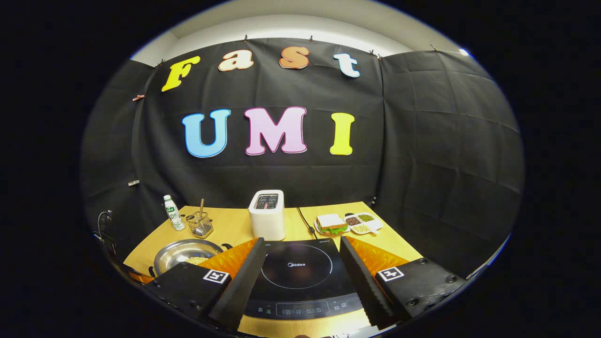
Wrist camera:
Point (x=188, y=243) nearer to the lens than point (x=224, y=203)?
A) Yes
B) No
A
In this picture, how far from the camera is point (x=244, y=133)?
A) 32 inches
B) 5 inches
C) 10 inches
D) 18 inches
A
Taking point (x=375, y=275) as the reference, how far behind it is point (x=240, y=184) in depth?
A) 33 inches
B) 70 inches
A
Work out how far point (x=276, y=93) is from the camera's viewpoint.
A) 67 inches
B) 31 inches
B
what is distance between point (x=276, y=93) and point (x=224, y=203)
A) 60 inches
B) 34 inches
B
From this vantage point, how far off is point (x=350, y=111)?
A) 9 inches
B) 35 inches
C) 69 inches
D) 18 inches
B
